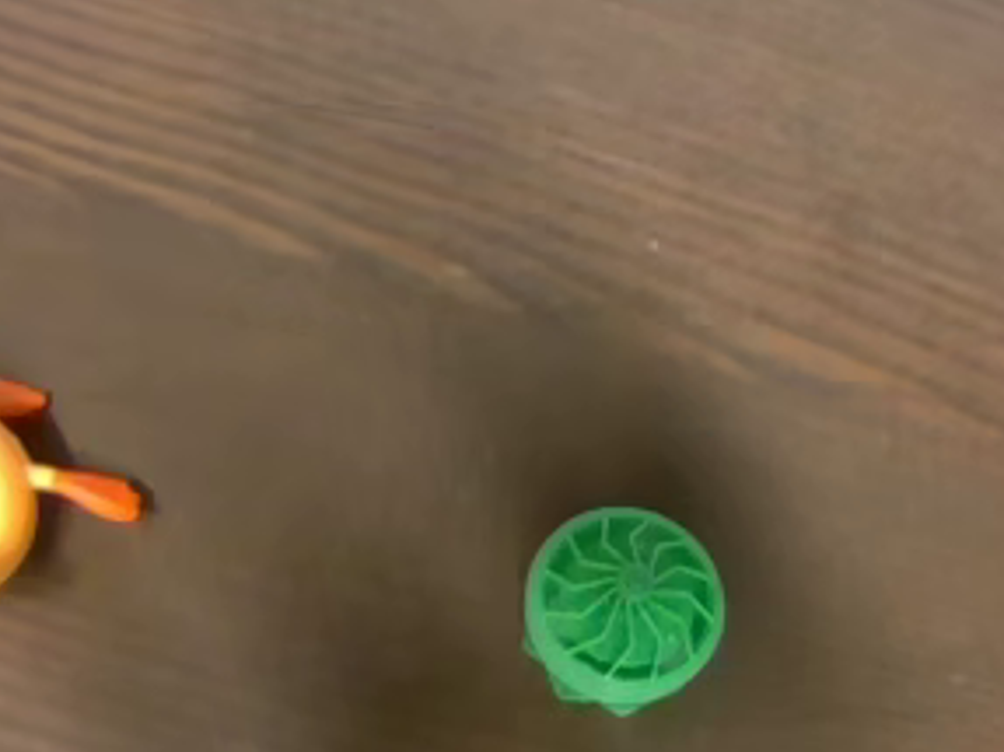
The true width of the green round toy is 5.0 cm.
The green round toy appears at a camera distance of 29.0 cm.
